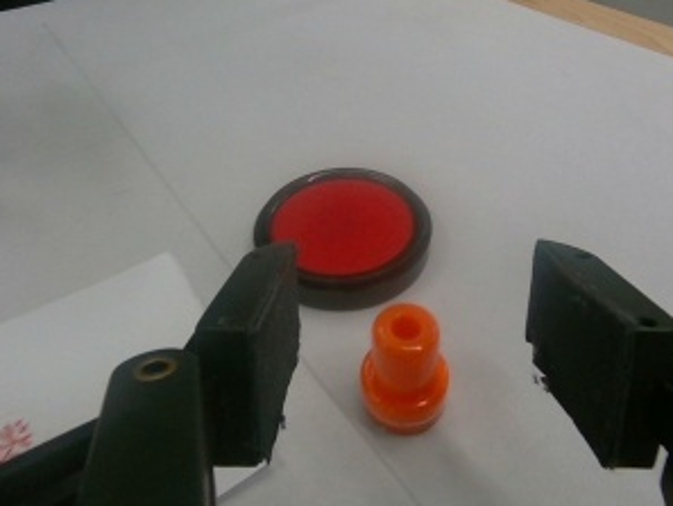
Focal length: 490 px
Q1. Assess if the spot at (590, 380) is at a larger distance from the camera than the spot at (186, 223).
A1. No

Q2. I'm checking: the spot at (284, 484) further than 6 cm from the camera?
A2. Yes

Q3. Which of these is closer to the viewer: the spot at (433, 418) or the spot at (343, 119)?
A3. The spot at (433, 418) is nearer the lens.

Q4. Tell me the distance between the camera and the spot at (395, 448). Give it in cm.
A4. The depth is 14.2 cm.

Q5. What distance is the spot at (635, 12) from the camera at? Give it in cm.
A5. Roughly 133.7 cm.

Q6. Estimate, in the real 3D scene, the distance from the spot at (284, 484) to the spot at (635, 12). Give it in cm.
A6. Best guess: 165.9 cm.

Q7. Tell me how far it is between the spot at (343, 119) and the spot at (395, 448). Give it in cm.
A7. About 18.2 cm apart.

